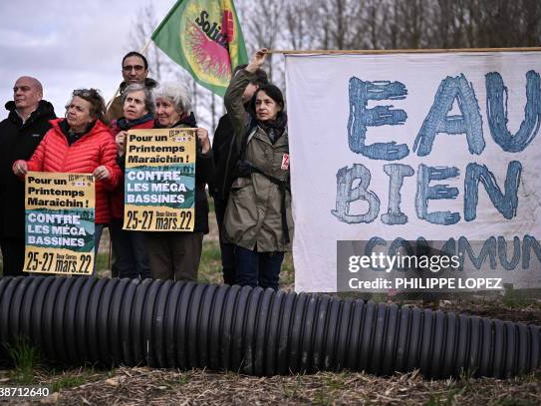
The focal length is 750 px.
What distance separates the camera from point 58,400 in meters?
4.25

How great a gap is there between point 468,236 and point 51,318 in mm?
3154

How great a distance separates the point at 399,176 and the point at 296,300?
4.92 ft

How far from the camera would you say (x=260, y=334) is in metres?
4.78

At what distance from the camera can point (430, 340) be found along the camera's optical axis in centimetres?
474

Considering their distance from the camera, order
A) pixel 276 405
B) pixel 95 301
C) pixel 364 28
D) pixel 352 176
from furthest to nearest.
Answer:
pixel 364 28, pixel 352 176, pixel 95 301, pixel 276 405

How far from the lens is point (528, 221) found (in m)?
5.79

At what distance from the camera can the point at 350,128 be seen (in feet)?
19.2

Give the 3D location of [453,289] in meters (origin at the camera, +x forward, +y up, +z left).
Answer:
(5.79, -0.67, -1.42)

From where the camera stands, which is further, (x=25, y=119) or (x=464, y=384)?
(x=25, y=119)

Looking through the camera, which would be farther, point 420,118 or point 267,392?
point 420,118

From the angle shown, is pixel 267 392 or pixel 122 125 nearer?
pixel 267 392

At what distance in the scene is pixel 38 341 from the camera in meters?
4.96

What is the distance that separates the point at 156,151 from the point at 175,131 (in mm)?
208

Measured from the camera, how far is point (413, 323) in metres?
4.81

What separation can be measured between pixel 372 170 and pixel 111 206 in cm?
213

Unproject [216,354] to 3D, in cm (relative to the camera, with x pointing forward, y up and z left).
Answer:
(484, -98, 35)

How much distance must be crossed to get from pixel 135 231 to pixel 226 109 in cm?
126

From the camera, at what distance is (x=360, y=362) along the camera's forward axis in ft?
15.6

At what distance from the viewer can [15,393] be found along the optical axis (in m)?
4.42

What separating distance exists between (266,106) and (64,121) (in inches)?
63.3

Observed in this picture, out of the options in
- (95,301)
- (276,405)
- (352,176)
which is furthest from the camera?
(352,176)

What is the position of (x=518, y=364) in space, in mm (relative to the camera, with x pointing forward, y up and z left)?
(4688, -1017, -1563)
